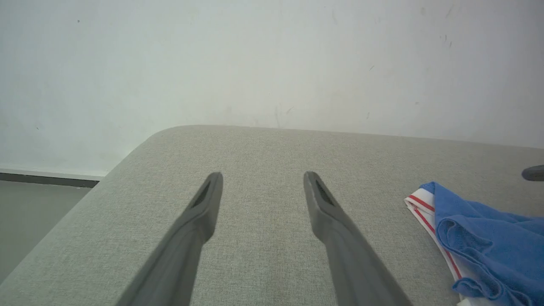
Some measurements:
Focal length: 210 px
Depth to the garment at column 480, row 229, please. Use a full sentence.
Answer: The range from the camera to the garment at column 480, row 229 is 0.201 m.
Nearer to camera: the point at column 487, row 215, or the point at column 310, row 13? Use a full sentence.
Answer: Of the point at column 487, row 215 and the point at column 310, row 13, the one in front from the camera's view is the point at column 487, row 215.
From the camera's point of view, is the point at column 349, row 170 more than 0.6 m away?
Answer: nope
